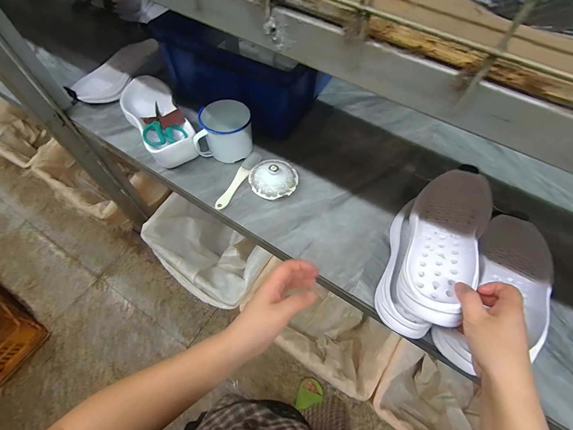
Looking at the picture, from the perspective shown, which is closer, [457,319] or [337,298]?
[457,319]

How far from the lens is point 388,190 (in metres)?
0.585

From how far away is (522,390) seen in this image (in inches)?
10.04

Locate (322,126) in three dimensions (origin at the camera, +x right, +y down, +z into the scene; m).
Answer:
(0.091, -0.223, 0.674)

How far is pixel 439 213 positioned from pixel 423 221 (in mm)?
33

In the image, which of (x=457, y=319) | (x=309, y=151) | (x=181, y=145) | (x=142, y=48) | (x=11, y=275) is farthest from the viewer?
(x=11, y=275)

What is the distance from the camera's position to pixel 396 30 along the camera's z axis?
0.152 m

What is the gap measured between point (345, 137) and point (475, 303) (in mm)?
463

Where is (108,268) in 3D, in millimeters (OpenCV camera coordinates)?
(-963, 290, 1442)

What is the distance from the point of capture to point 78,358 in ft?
4.111

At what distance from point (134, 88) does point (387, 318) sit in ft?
2.549

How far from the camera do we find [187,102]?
0.676 meters

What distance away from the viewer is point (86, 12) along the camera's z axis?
92.6 cm

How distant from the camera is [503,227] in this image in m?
0.488

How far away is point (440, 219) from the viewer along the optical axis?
447 millimetres

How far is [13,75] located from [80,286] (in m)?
1.184

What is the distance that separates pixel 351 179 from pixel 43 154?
1337 mm

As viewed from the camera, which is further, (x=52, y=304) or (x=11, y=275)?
(x=11, y=275)

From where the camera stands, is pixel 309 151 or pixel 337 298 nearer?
pixel 309 151

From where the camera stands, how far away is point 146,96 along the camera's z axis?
682 mm

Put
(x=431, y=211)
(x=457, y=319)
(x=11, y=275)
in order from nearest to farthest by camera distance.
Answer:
(x=457, y=319) → (x=431, y=211) → (x=11, y=275)

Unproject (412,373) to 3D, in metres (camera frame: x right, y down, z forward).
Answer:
(0.489, 0.612, 1.033)

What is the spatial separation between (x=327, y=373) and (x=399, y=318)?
47.2cm
